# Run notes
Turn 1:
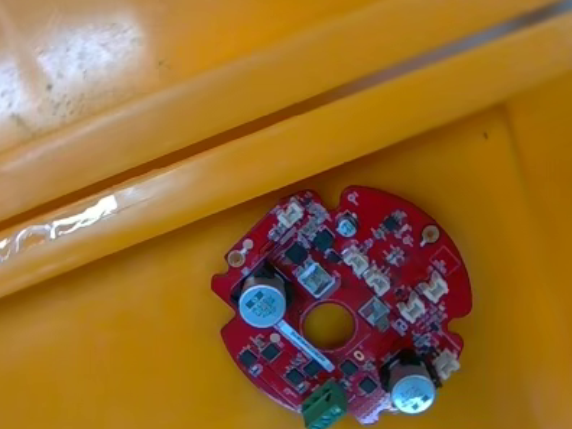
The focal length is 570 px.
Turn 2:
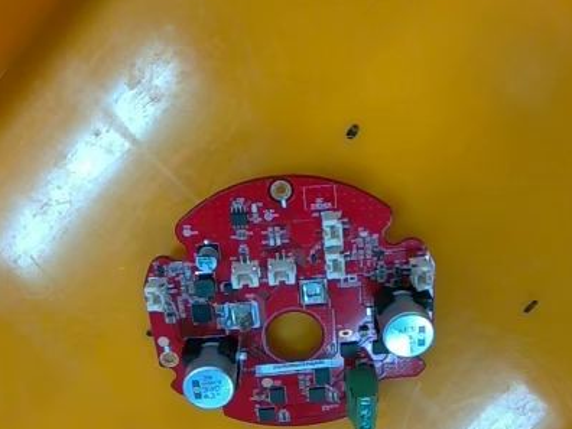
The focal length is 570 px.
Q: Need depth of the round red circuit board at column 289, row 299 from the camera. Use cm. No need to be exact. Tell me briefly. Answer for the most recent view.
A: Its depth is about 18 cm.
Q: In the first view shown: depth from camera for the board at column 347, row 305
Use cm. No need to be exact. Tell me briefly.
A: 21 cm or so.
